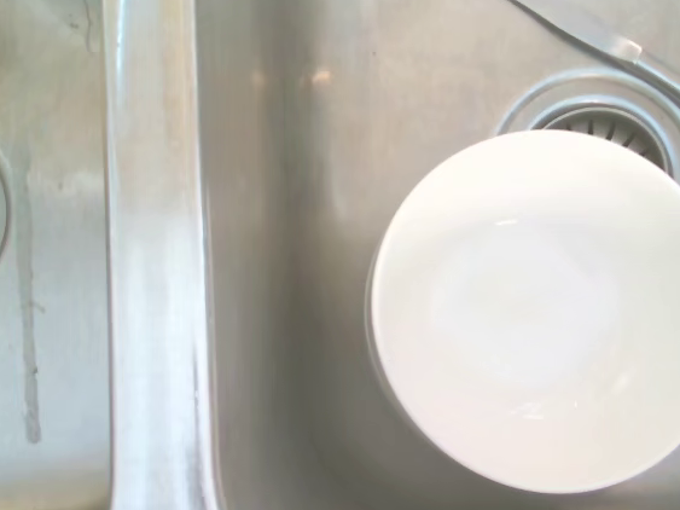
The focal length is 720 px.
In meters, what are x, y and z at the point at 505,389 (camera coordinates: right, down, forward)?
(0.078, 0.063, 0.336)

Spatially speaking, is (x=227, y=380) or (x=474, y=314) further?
(x=474, y=314)

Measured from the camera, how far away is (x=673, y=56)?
43.3 cm

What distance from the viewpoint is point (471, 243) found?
1.119 feet

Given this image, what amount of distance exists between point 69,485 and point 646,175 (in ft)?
1.161

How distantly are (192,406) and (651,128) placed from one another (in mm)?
332

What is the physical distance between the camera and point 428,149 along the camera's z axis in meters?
0.433

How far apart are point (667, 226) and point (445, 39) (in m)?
0.182

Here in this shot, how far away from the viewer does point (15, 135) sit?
0.442 metres

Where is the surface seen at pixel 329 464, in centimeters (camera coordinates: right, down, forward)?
(-0.6, 12.1, 41.6)

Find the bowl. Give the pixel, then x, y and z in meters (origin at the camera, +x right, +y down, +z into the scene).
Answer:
[550,314], at (0.100, 0.029, 0.343)

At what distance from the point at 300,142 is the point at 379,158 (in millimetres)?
49

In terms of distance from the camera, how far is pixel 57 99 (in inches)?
17.42

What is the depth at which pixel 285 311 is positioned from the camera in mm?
398

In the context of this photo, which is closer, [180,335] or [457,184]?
[180,335]

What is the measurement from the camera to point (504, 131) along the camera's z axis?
0.431 m

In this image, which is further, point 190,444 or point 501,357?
point 501,357

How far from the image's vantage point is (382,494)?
0.416 metres
